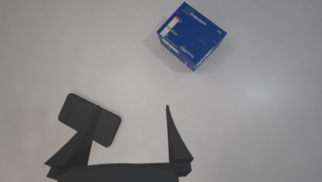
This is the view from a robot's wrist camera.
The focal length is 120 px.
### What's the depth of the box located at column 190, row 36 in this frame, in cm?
22.6 cm.

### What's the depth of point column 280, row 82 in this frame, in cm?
24.1 cm.

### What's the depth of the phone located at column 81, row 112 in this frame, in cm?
29.7 cm.

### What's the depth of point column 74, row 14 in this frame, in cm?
33.7 cm.

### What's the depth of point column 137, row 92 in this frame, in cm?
28.7 cm.

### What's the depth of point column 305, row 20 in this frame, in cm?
24.4 cm.

